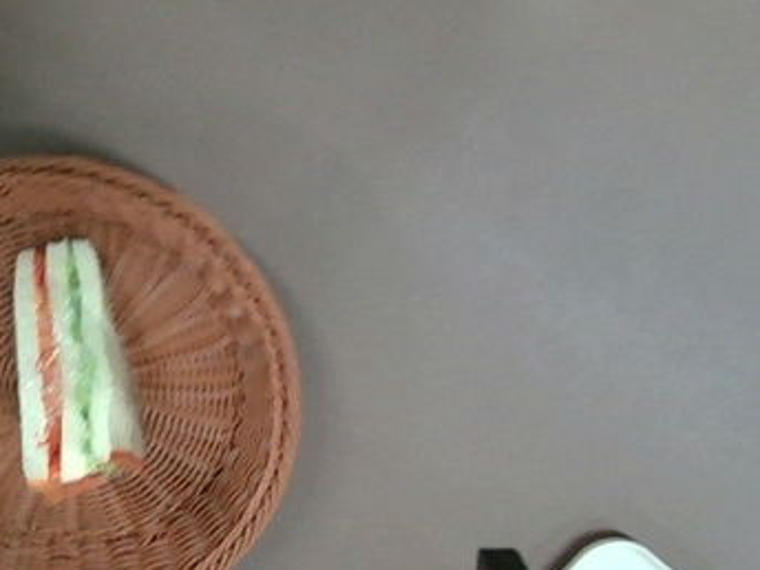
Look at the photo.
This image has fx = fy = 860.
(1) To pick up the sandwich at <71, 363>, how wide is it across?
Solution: 56 millimetres
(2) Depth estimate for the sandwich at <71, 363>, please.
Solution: 461 millimetres
